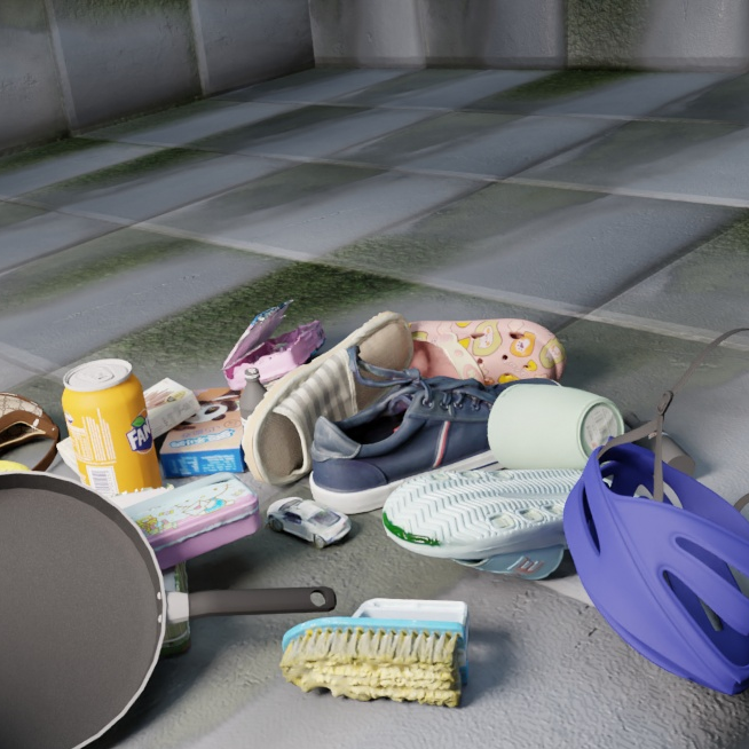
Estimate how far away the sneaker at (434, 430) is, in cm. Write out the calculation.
Edge pixels: (312, 496), (556, 384)
Physical size parallel to the image plane ~ 26.4 cm
Apparent size = sqrt((556 - 312)**2 + (496 - 384)**2) = 268 px
Focal length ~ 1050 px
Distance = focal length * physical size / apparent size = 1050 * 26.4 / 268 = 103.4 cm
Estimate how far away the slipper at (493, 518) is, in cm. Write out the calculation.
Edge pixels: (382, 525), (563, 525)
Physical size parallel to the image plane ~ 15.0 cm
Apparent size = 563 - 382 = 181 px
Distance = focal length * physical size / apparent size = 1050 * 15.0 / 181 = 87.0 cm
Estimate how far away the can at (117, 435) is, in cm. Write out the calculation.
Edge pixels: (94, 360), (123, 492)
Physical size parallel to the image plane ~ 13.4 cm
Apparent size = sqrt((123 - 94)**2 + (492 - 360)**2) = 135 px
Distance = focal length * physical size / apparent size = 1050 * 13.4 / 135 = 104.2 cm
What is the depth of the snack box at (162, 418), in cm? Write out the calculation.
Edge pixels: (66, 465), (191, 390)
Physical size parallel to the image plane ~ 15.9 cm
Apparent size = sqrt((191 - 66)**2 + (465 - 390)**2) = 146 px
Distance = focal length * physical size / apparent size = 1050 * 15.9 / 146 = 114.3 cm
